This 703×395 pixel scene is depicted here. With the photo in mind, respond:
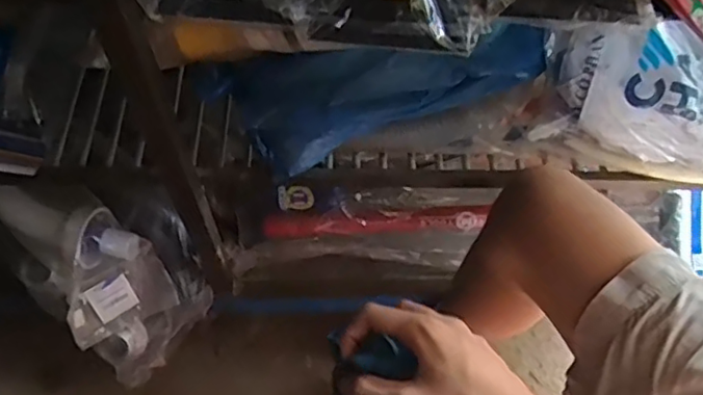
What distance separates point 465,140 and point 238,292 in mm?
402

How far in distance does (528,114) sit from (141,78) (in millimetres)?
438

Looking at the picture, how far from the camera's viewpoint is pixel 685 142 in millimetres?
645

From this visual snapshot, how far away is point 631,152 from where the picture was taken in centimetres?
65.6

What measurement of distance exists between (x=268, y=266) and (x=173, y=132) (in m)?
0.364

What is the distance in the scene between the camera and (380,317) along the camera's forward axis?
39.3cm

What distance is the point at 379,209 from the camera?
2.763 feet

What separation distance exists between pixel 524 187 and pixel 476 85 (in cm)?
14.6

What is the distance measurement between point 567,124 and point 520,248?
0.659 ft

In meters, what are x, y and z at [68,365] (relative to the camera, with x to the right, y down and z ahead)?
(-0.463, 0.274, 0.993)

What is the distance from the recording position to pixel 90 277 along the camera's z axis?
740mm

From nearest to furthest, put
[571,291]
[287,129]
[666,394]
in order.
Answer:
[666,394]
[571,291]
[287,129]

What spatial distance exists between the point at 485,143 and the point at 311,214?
27.3 centimetres

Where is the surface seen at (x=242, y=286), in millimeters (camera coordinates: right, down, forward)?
(-155, 127, 876)

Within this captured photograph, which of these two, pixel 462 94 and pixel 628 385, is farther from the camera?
pixel 462 94

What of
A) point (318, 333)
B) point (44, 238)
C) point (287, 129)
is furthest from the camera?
point (318, 333)

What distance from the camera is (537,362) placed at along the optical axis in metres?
1.011

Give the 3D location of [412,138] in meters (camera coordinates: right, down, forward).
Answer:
(0.066, -0.064, 0.676)

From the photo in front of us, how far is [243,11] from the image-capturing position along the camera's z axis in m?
0.441

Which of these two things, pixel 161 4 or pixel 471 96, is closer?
pixel 161 4

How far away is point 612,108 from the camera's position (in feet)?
2.072

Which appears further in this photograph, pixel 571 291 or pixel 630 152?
pixel 630 152

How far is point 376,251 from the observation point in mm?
844
